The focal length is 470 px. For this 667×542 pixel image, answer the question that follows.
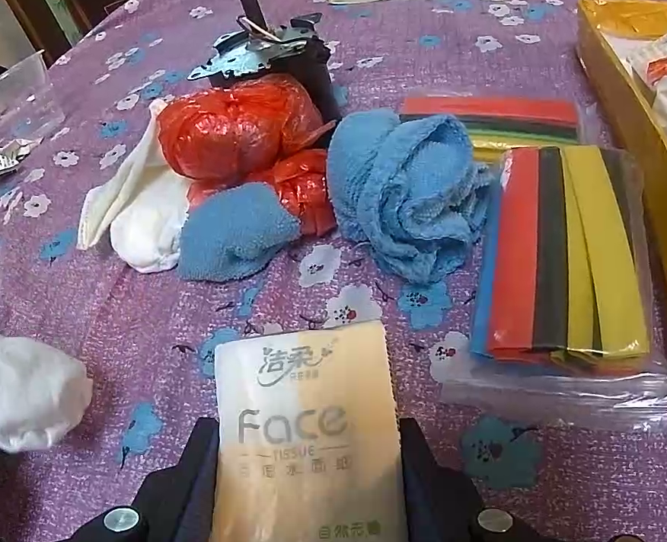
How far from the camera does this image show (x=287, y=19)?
15.47 inches

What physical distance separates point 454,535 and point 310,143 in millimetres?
143

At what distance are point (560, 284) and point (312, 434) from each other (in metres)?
0.081

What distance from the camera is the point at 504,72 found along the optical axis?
0.244 m

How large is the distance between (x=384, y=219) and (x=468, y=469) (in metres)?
0.077

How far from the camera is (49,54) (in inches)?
54.76

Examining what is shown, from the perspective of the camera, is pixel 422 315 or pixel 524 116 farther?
pixel 524 116

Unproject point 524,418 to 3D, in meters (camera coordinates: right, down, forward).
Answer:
(0.054, 0.040, 0.119)

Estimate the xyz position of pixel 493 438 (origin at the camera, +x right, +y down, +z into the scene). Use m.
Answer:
(0.045, 0.045, 0.118)

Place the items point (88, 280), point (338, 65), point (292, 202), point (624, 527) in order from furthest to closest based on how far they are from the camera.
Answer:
point (338, 65)
point (88, 280)
point (292, 202)
point (624, 527)

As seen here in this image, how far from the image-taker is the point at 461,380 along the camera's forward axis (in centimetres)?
13.2

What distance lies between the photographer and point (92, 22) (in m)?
1.260

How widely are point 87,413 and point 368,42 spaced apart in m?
0.294

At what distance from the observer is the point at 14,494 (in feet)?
0.438

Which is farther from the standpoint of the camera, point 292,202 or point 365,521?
point 292,202

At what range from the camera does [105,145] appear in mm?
312

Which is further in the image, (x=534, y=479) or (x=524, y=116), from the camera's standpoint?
(x=524, y=116)

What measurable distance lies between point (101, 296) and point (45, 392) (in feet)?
0.251

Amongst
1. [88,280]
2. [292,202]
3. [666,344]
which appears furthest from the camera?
[88,280]

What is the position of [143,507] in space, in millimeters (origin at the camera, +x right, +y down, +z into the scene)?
(-37, 46, 77)

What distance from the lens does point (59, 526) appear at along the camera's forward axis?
0.402 ft

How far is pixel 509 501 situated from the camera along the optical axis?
105 mm

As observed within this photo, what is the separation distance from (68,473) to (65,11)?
179.3 cm
